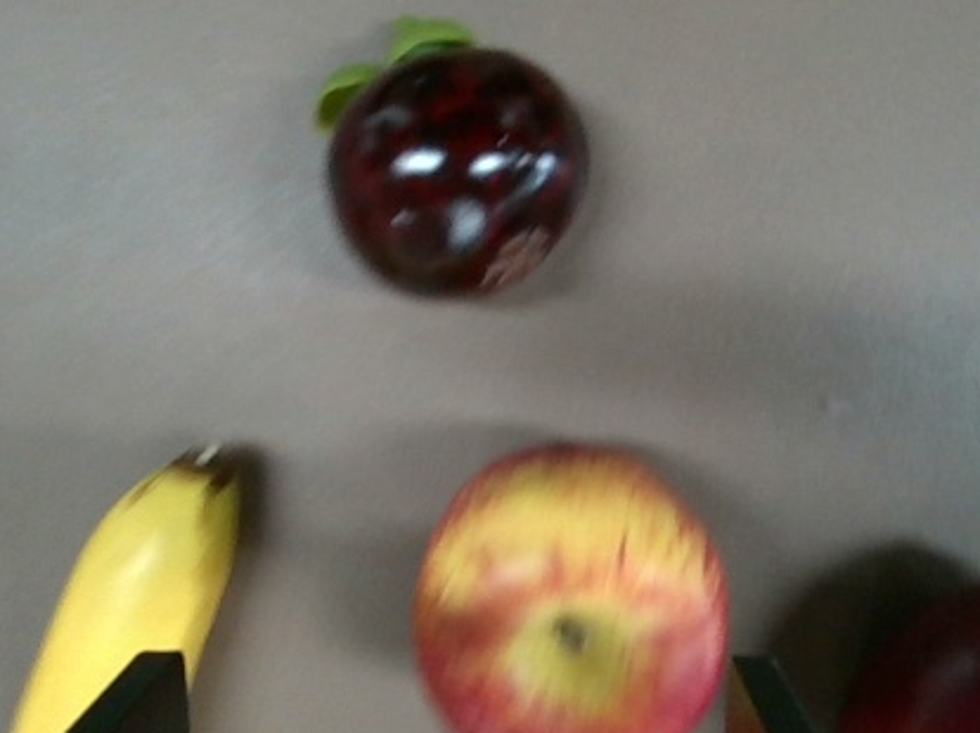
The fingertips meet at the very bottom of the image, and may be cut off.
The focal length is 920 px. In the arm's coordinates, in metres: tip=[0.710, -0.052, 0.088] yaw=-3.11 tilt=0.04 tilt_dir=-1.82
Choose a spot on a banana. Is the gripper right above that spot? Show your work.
Banana: at (152, 573)
Spot straight below the gripper: (463, 650)
Error right in the image ≈ -0.076 m
Error up in the image ≈ 0.009 m
Image right, in the arm's axes = (cos(yaw), sin(yaw)) = (cos(-3.11), sin(-3.11)) = (-1.000, -0.032)
Image up, in the arm's axes = (-sin(yaw), cos(yaw)) = (0.032, -1.000)
Move = error right × image right + error up × image up = -0.076 × (-1.000, -0.032) + 0.009 × (0.032, -1.000) = (0.076, -0.007) m
Target = tip + move = (0.710, -0.052) + (0.076, -0.007) = (0.786, -0.059) m
Length of the move = √(0.076² + (-0.007)²) = 0.076 m
Lined up (within 0.02 m)? 0.076 ≥ 0.02, so no
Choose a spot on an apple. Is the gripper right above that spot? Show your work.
Apple: at (571, 585)
Spot straight below the gripper: (463, 650)
Error right in the image ≈ 0.022 m
Error up in the image ≈ 0.014 m
Image right, in the arm's axes = (cos(yaw), sin(yaw)) = (cos(-3.11), sin(-3.11)) = (-1.000, -0.032)
Image up, in the arm's axes = (-sin(yaw), cos(yaw)) = (0.032, -1.000)
Move = error right × image right + error up × image up = 0.022 × (-1.000, -0.032) + 0.014 × (0.032, -1.000) = (-0.022, -0.015) m
Target = tip + move = (0.710, -0.052) + (-0.022, -0.015) = (0.688, -0.067) m
Length of the move = √((-0.022)² + (-0.015)²) = 0.027 m
Lined up (within 0.02 m)? 0.027 ≥ 0.02, so no
